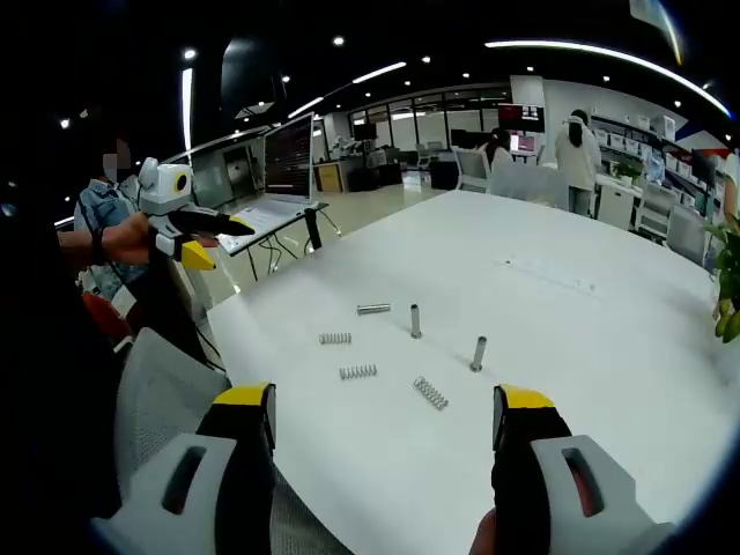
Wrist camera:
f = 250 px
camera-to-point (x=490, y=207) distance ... 86.7 cm.
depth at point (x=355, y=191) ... 501.6 cm.
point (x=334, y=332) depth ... 40.6 cm.
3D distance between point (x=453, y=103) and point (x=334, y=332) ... 646.6 cm.
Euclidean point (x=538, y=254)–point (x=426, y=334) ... 39.3 cm.
